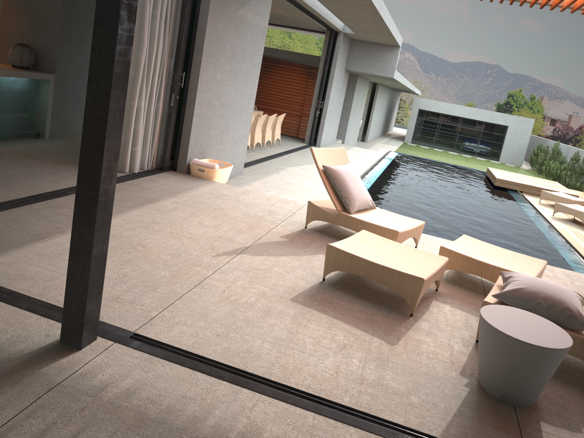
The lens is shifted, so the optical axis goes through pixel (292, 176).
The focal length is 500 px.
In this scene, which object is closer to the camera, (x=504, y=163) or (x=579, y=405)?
(x=579, y=405)

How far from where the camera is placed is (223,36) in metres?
6.78

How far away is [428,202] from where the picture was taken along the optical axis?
9417mm

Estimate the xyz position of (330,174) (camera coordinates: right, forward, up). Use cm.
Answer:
(39, 506, 2)

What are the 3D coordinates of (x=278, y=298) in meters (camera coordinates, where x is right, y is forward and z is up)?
(-0.10, 3.43, -0.83)

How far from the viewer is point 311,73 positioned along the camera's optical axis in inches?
739

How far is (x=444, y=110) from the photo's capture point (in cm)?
2978

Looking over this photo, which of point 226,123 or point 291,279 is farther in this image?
point 226,123

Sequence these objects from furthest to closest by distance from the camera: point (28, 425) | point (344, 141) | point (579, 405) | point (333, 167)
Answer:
point (344, 141), point (333, 167), point (579, 405), point (28, 425)

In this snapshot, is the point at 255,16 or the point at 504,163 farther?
the point at 504,163

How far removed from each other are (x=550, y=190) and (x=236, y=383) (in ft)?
41.2

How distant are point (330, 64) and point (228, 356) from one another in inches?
488

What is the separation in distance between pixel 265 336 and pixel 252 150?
876cm

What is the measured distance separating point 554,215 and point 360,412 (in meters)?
9.80

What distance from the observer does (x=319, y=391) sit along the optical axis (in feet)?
8.13

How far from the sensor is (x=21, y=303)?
2.72 metres

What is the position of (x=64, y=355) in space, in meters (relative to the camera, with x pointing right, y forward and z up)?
(-1.06, 2.35, -0.83)

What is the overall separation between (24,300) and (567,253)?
290 inches

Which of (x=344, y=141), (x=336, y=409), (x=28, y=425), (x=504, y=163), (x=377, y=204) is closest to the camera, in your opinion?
(x=28, y=425)

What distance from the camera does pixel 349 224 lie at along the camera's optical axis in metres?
4.88

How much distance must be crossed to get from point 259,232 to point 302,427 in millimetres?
2690

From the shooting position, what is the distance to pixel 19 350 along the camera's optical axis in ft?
7.63

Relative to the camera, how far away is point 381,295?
3.82 metres
